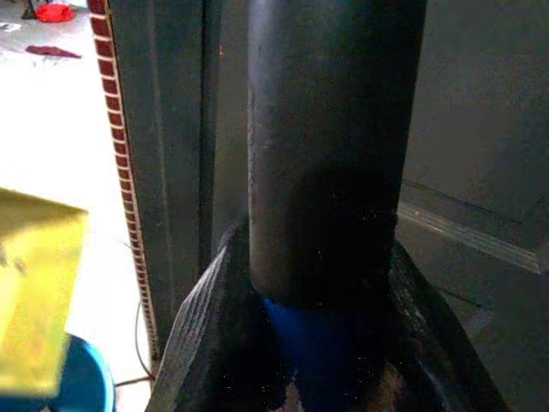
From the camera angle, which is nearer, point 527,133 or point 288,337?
point 288,337

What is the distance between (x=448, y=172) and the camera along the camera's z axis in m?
0.298

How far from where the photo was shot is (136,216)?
46.7 cm

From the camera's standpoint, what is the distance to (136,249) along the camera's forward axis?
0.517 meters

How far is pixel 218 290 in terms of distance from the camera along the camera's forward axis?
2.48 inches

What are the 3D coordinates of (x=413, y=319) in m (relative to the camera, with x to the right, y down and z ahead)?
(0.024, 0.021, 0.061)

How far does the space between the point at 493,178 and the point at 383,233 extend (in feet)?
0.915

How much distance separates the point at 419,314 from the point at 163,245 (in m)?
0.491

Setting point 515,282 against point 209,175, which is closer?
point 515,282

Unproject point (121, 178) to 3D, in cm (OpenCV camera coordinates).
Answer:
(-18.7, -3.0, 42.1)

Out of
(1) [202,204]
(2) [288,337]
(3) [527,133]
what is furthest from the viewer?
(1) [202,204]

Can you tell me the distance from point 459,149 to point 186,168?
29.4cm

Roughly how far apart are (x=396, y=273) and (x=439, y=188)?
27.4cm

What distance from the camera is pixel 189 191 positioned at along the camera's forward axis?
1.473ft

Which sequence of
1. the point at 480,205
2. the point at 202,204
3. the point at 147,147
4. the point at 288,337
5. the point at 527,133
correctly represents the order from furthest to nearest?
the point at 202,204, the point at 147,147, the point at 480,205, the point at 527,133, the point at 288,337

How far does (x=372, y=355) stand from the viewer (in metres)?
0.063

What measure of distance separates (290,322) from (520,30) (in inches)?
10.36

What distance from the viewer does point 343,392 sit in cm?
6.4

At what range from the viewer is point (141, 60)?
1.055ft

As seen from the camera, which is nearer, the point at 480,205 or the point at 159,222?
the point at 480,205

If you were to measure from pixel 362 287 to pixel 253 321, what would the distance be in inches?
0.78

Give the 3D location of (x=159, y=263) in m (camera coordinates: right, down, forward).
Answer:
(-0.180, 0.096, 0.545)

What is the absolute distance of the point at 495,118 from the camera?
259 millimetres
